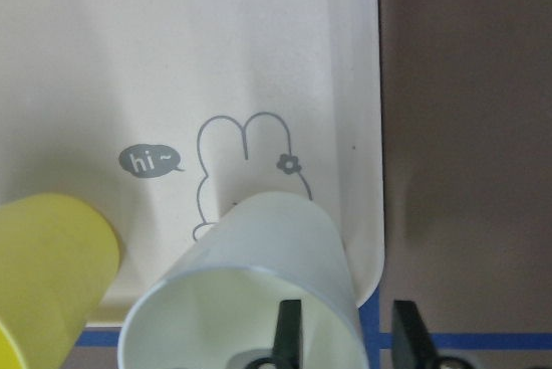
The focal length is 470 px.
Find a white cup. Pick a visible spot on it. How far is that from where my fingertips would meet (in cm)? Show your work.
Where the fingertips would meet: pixel (353, 328), depth ≈ 16.0 cm
White cup: pixel (273, 249), depth ≈ 15.1 cm
Forward = object depth - fingertip depth = 15.1 - 16.0 = -0.9 cm
Right of the fingertips ≈ -2.7 cm
Down from the fingertips ≈ -2.9 cm
Total distance = sqrt(forward^2 + right^2 + down^2) = sqrt((-0.9)^2 + (-2.7)^2 + (-2.9)^2) = 4.1 cm
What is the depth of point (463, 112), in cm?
19.4
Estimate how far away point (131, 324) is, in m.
0.147
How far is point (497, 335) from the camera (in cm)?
22.9
